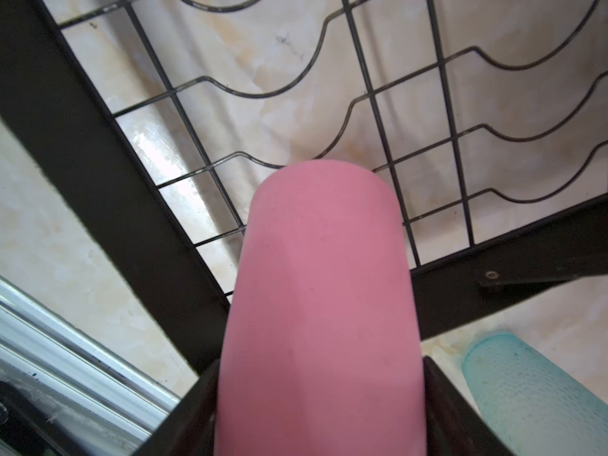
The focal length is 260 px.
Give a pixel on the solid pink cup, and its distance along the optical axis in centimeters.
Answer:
(323, 315), 6.9 centimeters

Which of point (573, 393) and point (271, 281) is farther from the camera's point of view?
point (573, 393)

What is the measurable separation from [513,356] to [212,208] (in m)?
0.244

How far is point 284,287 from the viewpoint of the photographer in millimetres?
75

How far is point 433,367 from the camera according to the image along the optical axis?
0.082 m

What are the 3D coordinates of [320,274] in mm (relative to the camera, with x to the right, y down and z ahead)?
(5, 13, 75)

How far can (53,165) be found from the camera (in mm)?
97

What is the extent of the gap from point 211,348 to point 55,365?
166 mm

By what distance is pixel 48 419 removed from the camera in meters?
0.222

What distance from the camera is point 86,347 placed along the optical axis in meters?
0.208

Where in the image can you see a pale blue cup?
[548, 394]

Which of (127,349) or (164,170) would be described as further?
(127,349)

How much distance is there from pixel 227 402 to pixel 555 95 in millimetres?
222

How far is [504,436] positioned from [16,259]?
0.343 metres

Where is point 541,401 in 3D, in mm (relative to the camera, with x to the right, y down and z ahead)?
(152, 104, 153)

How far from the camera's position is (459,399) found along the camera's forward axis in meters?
0.069

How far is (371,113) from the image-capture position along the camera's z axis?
0.483 ft

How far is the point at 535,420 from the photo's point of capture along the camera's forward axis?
14.8 centimetres

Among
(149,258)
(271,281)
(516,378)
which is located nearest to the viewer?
(271,281)
